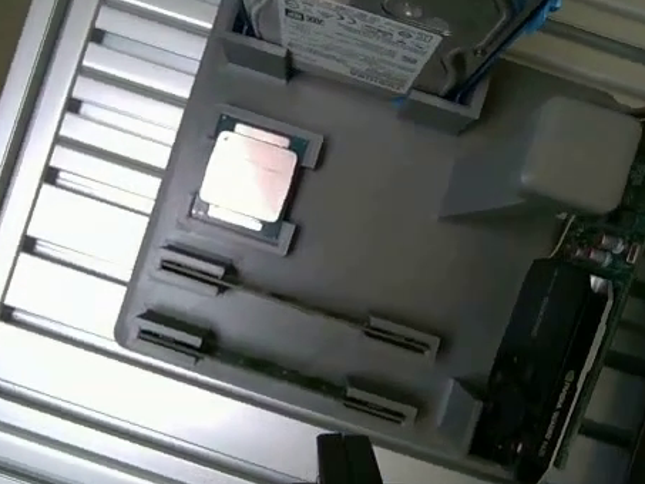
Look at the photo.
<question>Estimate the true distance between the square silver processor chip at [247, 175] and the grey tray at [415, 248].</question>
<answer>about 95 mm</answer>
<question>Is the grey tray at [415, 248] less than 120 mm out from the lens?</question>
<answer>no</answer>
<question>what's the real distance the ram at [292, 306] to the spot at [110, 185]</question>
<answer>about 122 mm</answer>
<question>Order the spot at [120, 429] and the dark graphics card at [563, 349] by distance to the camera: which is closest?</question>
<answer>the dark graphics card at [563, 349]</answer>
